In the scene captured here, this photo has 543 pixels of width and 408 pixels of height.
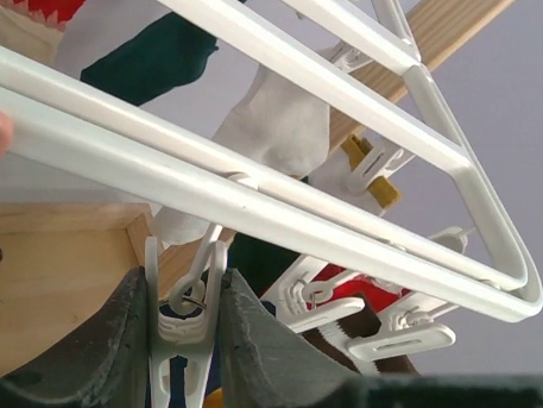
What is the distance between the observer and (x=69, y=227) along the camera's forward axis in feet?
2.138

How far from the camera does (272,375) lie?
0.073 m

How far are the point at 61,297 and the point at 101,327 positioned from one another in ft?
1.820

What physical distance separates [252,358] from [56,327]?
0.560 metres

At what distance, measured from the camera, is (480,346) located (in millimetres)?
783

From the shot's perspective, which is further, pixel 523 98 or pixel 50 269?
pixel 523 98

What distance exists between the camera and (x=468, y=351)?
2.597ft

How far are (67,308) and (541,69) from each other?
70.4 centimetres

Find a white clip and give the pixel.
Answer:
(162, 357)

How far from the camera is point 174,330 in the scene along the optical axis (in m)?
0.134

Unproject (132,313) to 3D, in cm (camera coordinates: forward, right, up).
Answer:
(10.3, -2.9, -2.3)

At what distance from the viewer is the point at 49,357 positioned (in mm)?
78

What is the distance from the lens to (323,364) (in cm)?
8.1

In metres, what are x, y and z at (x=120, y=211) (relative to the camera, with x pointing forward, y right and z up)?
(0.694, -0.212, -0.010)

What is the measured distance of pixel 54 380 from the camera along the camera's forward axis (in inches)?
2.65

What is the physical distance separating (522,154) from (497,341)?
265 mm

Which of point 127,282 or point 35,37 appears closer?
point 127,282

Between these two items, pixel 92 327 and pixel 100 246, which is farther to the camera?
pixel 100 246
